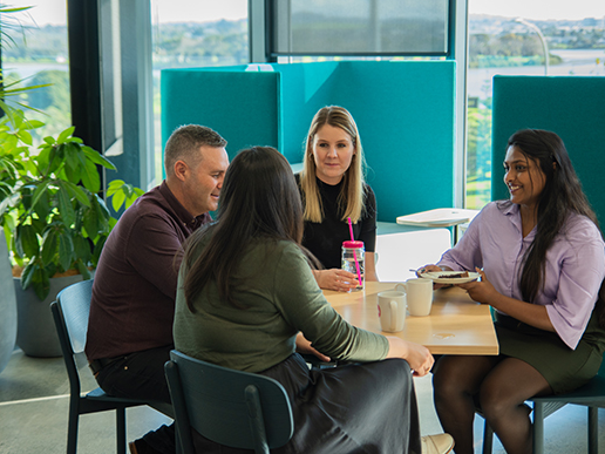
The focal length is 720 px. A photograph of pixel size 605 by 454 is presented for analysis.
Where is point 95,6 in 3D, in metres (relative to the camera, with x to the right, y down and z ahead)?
(-1.18, -1.26, 4.07)

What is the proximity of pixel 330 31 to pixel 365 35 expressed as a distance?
0.25 m

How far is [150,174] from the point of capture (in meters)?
4.67

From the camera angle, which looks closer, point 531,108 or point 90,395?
point 90,395

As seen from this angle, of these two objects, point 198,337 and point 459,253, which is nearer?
point 198,337

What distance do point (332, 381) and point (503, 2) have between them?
138 inches

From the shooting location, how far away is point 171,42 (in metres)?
4.77

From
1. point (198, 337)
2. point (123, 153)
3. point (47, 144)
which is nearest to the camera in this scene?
point (198, 337)

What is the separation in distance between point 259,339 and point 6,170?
7.39ft

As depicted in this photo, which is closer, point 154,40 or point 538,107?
point 538,107

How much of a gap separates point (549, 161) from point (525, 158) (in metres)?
0.07

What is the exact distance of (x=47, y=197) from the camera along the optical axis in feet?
10.5

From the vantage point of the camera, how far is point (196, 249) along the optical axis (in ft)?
5.14

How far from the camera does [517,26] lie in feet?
14.6

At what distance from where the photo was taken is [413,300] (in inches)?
73.4

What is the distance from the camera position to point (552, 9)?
4.32m

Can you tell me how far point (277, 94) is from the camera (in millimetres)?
3414

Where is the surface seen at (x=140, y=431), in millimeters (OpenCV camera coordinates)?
(-623, 783, 2736)

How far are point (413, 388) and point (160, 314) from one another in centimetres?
73

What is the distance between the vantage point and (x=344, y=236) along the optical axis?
99.6 inches

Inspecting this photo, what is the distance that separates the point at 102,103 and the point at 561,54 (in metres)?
2.78

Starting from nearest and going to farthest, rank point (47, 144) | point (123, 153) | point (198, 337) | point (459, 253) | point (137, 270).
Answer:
point (198, 337) < point (137, 270) < point (459, 253) < point (47, 144) < point (123, 153)

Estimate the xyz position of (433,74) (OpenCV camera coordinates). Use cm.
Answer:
(77, -90, 425)
